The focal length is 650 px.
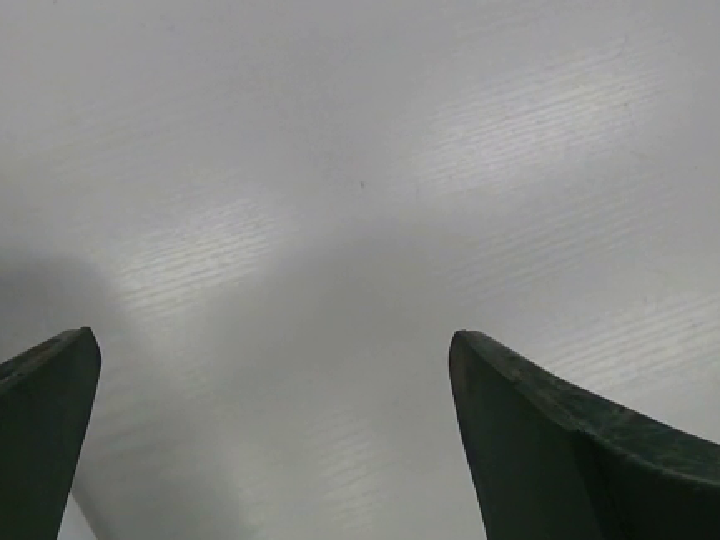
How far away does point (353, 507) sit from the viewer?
31.8cm

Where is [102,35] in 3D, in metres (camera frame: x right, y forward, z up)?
(-0.124, 0.298, 0.112)

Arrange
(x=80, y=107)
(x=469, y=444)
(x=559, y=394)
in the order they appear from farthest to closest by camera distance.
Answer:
(x=80, y=107) → (x=469, y=444) → (x=559, y=394)

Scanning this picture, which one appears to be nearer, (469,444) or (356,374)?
(469,444)

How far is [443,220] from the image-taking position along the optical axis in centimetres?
32.3

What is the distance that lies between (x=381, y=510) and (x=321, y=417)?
0.056 meters

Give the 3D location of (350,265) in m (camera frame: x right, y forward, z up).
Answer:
(-0.007, 0.316, 0.002)

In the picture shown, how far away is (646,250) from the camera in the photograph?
338 mm

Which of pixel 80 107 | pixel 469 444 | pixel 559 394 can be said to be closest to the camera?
pixel 559 394

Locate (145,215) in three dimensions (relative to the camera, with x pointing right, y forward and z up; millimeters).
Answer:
(-104, 301, 26)

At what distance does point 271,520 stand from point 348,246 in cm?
13.9

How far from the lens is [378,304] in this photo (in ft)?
1.045

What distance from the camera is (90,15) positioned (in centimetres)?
29.7

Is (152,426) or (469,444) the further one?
(152,426)

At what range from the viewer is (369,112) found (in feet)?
1.043

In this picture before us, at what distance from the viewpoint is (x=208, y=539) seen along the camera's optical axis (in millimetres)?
307

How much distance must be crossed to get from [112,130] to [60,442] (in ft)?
0.696

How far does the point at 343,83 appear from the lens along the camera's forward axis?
0.316 m

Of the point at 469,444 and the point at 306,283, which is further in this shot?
the point at 306,283

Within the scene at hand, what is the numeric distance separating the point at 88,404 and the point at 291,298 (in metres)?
0.176

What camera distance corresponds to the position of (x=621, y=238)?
0.336 m

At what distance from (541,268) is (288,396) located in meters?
0.140
